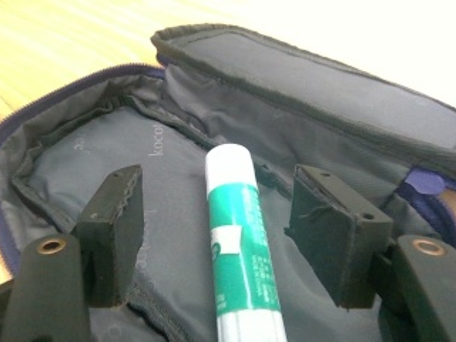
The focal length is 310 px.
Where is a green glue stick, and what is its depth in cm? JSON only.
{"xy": [248, 307], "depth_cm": 11.2}
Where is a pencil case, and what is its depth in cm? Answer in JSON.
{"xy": [241, 89], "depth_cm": 18.1}
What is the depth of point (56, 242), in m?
0.067
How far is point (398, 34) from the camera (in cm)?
26.8
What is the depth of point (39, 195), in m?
0.168
